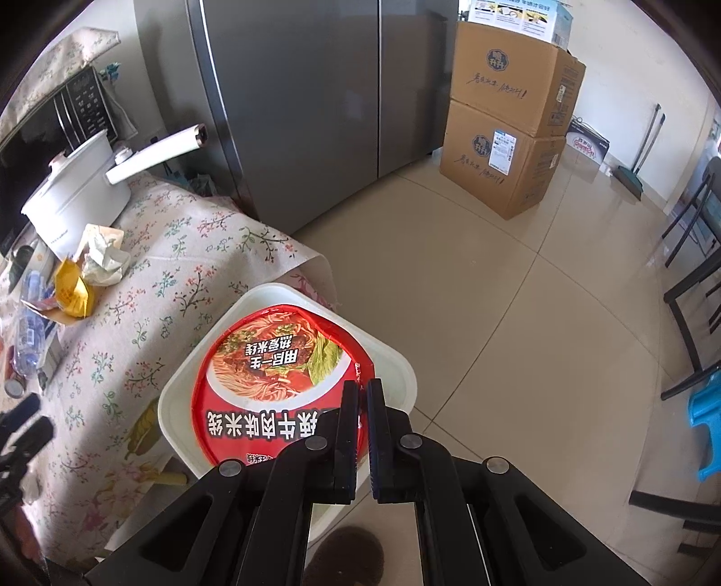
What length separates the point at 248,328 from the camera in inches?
6.40

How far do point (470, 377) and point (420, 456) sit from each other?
1.642 feet

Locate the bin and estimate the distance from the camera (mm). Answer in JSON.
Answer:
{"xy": [397, 361], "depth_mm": 265}

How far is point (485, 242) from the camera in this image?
0.714 metres

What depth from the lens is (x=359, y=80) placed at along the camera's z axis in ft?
1.568

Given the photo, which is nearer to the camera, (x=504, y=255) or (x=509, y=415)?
(x=509, y=415)

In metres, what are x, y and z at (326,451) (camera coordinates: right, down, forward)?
(-0.011, 0.040, 0.076)

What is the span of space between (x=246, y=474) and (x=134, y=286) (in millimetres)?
331

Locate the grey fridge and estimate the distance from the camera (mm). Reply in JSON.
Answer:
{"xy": [293, 90], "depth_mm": 392}

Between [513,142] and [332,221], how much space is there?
0.580 metres

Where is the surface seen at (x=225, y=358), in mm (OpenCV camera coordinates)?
(-85, 26, 158)

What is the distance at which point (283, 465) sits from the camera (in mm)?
68

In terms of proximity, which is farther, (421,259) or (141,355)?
(421,259)

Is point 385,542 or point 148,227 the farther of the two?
point 385,542

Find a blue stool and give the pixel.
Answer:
(712,419)

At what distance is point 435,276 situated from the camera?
0.650 metres

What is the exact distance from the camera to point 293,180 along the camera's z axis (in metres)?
0.552

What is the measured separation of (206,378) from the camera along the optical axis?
0.507 feet

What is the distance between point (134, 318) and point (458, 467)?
0.334 metres

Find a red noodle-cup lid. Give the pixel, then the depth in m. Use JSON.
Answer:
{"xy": [275, 374], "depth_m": 0.145}

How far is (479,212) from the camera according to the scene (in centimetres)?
78.3
